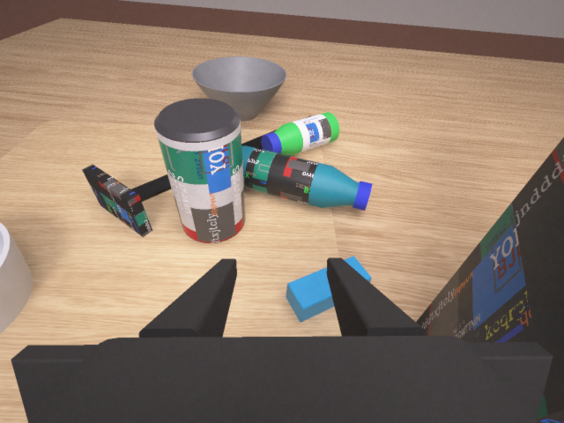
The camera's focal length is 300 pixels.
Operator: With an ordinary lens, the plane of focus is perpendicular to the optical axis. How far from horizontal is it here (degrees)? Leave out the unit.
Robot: 45
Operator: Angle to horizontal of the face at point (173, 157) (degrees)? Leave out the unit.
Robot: 90
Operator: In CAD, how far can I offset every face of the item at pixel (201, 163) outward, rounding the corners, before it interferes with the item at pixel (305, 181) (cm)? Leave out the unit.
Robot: 1.5
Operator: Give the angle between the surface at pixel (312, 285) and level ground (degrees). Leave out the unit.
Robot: 0
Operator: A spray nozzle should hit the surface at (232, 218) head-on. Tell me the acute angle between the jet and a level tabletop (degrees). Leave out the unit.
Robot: 0
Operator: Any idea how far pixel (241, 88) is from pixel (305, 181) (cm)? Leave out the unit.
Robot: 27.8
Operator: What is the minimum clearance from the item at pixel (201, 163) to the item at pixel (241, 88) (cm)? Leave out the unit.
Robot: 14.2
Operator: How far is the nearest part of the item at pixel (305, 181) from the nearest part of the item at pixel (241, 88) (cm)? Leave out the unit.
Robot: 9.3
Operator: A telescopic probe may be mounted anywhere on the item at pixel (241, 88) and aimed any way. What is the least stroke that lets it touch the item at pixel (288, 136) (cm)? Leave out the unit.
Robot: 5.4
